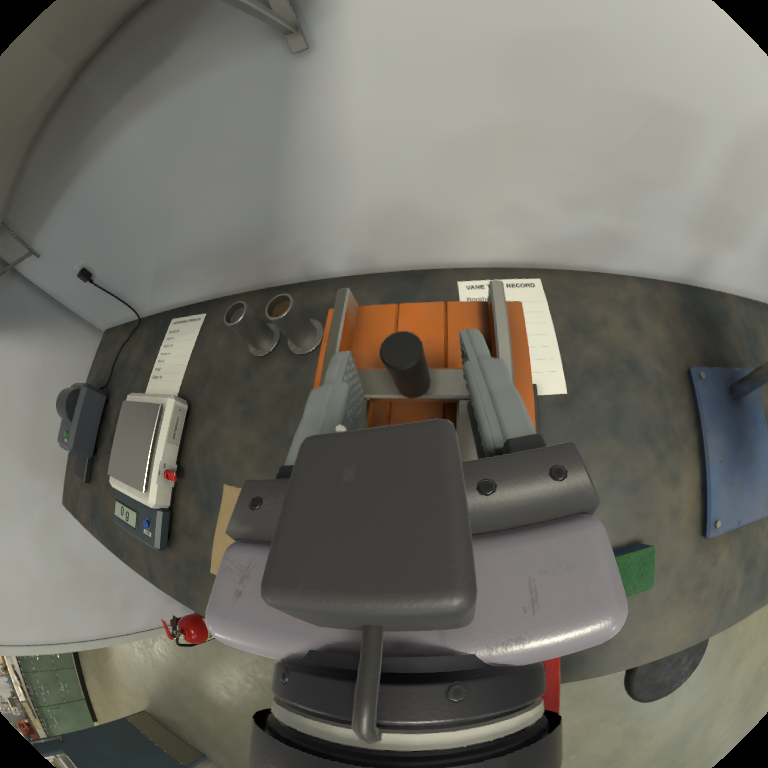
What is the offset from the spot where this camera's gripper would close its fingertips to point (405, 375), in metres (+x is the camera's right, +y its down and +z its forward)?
(-0.002, 0.007, -0.007)

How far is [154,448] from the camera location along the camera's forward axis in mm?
440

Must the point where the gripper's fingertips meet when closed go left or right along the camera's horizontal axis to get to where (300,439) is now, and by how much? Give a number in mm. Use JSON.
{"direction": "left", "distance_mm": 43}

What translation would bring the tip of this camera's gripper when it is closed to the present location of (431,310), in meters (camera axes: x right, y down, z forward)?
(0.024, -0.046, 0.071)

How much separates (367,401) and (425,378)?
43mm

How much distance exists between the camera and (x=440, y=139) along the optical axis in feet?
0.93

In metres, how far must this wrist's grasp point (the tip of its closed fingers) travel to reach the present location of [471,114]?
0.33

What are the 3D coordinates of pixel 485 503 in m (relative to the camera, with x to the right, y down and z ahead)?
(0.022, 0.026, 0.061)

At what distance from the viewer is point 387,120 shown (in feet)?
0.87

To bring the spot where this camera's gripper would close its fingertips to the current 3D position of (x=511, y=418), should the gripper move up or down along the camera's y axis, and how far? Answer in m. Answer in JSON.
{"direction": "down", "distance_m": 0.022}

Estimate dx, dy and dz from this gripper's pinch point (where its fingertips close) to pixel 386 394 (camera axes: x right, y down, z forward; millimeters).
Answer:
(-11, 18, 31)

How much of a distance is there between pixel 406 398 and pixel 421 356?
48 mm

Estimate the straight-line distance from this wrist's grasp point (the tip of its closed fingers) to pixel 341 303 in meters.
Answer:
0.09

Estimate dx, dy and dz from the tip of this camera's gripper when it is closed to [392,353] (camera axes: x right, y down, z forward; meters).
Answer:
(-0.009, -0.004, -0.010)

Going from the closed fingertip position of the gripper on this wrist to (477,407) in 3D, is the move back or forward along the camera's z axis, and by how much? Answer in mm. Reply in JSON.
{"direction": "back", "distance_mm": 56}

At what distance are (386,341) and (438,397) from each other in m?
0.05

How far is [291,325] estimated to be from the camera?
443 millimetres

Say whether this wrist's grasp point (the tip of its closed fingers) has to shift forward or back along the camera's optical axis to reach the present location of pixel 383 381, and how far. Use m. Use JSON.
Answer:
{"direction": "forward", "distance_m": 0.035}

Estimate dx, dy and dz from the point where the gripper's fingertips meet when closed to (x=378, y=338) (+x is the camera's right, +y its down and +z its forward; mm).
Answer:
(-17, -23, 72)

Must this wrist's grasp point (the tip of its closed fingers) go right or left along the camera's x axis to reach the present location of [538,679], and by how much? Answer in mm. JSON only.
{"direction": "right", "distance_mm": 17}
